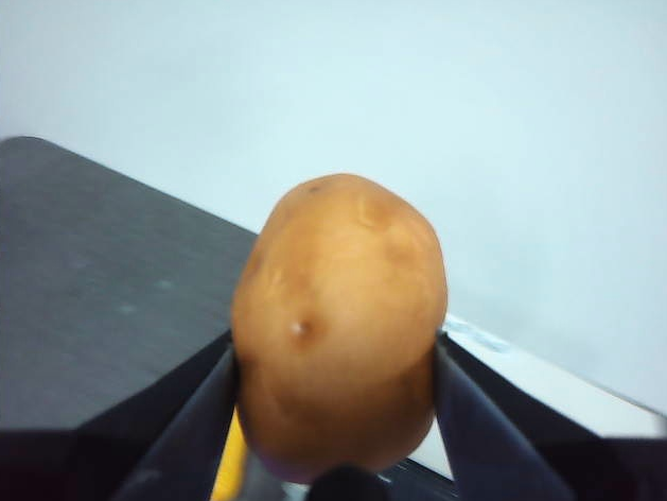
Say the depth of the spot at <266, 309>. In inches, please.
4.3in
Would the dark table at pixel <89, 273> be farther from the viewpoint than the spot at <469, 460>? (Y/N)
Y
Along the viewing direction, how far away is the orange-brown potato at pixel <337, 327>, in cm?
10.3cm
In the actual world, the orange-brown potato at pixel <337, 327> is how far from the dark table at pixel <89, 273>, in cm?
72.2cm
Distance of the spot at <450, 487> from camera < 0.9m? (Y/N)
Y
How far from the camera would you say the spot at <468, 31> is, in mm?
611mm
